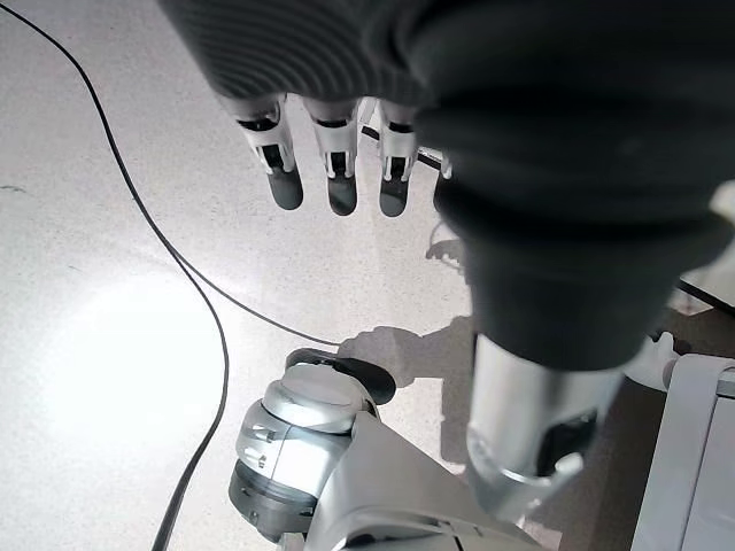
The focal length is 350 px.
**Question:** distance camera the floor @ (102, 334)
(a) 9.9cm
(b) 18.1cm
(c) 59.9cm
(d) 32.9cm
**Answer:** c

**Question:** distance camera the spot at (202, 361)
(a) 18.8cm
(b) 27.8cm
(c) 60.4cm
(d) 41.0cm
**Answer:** c

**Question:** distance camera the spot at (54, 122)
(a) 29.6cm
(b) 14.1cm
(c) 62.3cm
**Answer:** c

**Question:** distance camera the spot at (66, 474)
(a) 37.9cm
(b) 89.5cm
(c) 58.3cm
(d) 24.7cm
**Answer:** c

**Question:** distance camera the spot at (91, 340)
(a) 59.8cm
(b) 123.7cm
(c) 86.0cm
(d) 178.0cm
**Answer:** a

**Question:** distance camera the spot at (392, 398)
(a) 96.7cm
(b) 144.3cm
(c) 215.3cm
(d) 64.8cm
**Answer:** d

